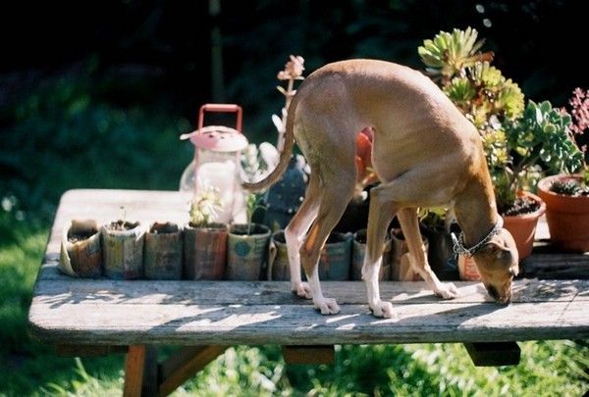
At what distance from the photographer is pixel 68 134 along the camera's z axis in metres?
6.96

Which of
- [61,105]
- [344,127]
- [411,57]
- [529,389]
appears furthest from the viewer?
[61,105]

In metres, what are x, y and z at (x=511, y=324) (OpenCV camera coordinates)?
(0.65, 0.38, 3.17)

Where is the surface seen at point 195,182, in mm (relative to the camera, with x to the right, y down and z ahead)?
(-346, -55, 3699)

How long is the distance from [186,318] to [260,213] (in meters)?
0.73

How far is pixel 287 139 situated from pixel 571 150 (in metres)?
0.95

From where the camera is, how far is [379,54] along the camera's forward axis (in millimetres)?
6051

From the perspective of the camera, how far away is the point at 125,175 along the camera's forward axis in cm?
658

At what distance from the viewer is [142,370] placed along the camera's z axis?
141 inches

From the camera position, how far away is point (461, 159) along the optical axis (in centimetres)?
312

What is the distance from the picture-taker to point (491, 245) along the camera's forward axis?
3209mm

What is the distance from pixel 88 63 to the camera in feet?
24.9

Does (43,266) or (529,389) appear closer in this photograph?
(43,266)

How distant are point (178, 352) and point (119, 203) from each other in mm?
629

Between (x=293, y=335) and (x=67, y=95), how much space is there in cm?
467

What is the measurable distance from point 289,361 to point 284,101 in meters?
3.71

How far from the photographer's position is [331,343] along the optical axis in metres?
3.10

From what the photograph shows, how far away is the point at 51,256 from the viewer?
3.54 meters

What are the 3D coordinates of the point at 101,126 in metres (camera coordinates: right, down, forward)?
(-1.29, -0.48, 7.07)

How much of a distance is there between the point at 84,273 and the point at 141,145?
360 centimetres

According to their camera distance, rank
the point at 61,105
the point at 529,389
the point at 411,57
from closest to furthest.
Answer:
the point at 529,389
the point at 411,57
the point at 61,105

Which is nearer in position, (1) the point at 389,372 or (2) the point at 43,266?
(2) the point at 43,266

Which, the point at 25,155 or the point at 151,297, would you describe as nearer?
the point at 151,297
